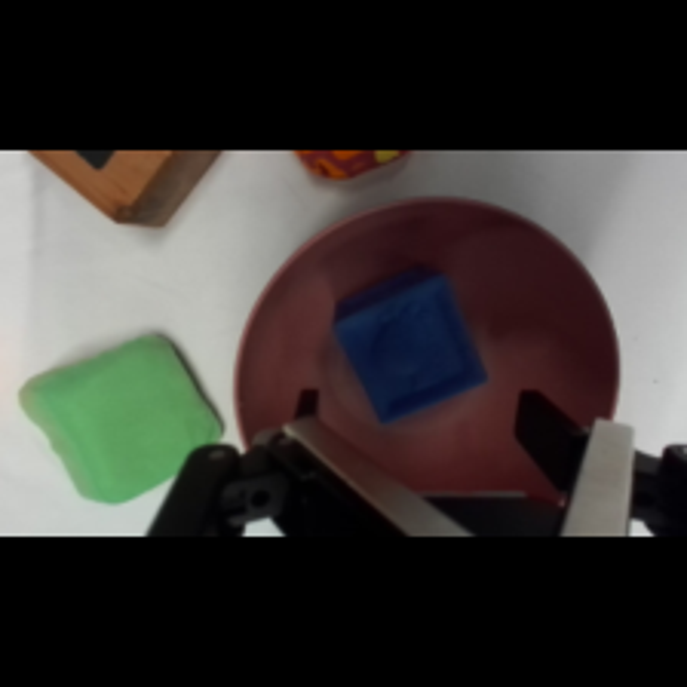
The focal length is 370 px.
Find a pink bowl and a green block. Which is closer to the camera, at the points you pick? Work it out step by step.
Pink bowl: at (568, 292), depth ≈ 17.0 cm
Green block: at (121, 418), depth ≈ 19.5 cm
Depths: 17.0 < 19.5
Answer: pink bowl
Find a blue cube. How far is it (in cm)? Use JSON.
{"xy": [409, 345], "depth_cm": 16.8}
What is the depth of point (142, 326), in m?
0.223
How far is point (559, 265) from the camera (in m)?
0.162
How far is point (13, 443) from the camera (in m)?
0.239
